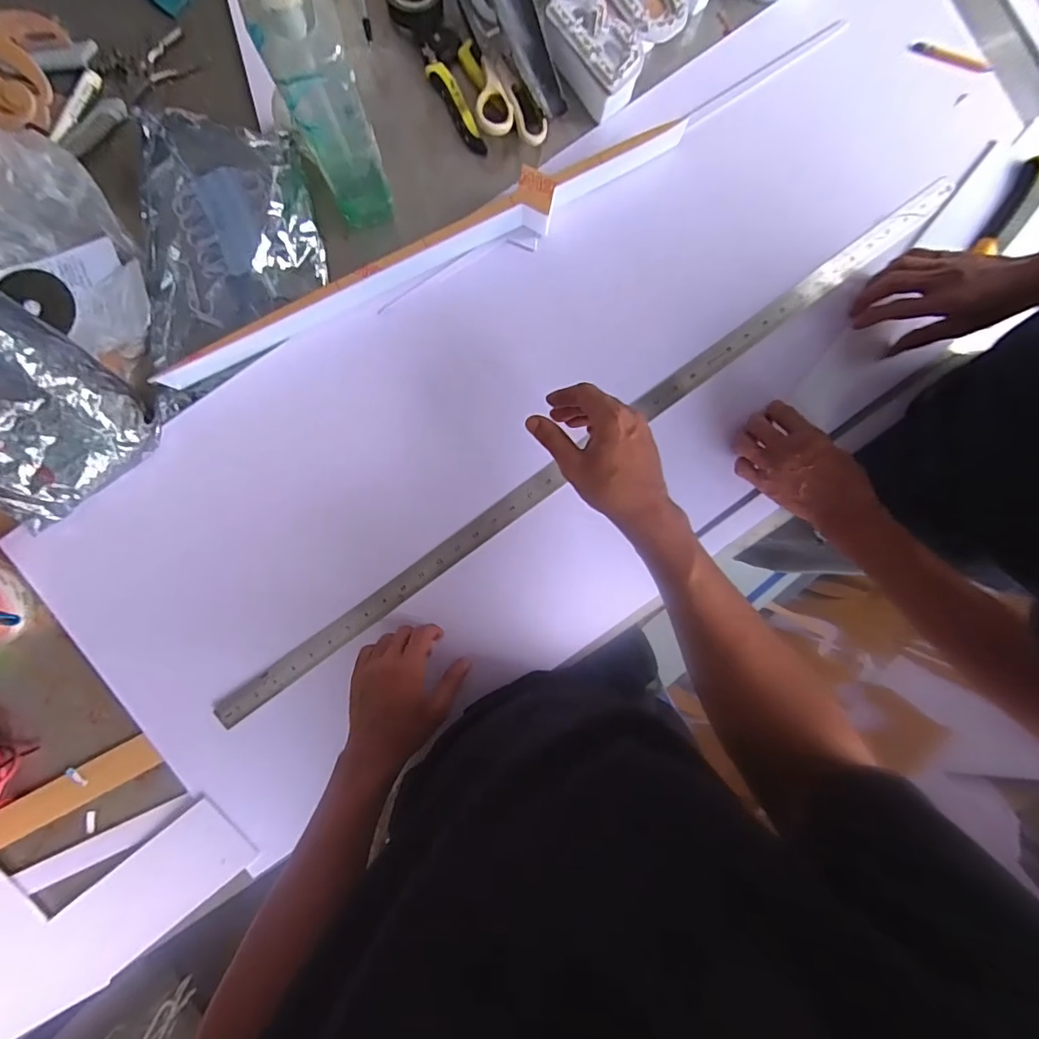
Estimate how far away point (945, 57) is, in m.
0.57
